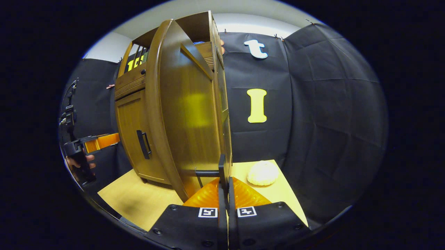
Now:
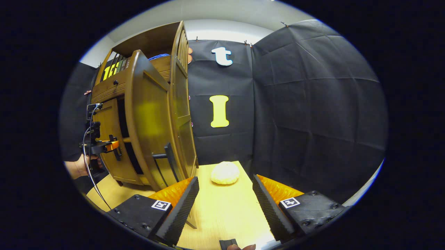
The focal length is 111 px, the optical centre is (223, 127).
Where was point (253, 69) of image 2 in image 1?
[289, 64]
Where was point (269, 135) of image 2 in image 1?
[307, 134]
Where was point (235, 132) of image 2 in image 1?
[271, 129]
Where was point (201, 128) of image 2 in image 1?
[239, 123]
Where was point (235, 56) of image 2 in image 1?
[268, 49]
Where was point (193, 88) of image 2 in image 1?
[229, 80]
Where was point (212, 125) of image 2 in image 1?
[249, 120]
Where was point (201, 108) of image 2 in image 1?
[239, 102]
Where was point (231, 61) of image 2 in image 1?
[266, 54]
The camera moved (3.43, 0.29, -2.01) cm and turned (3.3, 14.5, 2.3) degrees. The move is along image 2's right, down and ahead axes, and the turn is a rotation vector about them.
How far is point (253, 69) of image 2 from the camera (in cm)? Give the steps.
Match in image 1: (289, 64)
Lens distortion: too large to triangulate
Depth ≈ 41.9 cm
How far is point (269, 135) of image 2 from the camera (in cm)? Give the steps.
Match in image 1: (307, 134)
Lens distortion: too large to triangulate
Depth ≈ 39.2 cm
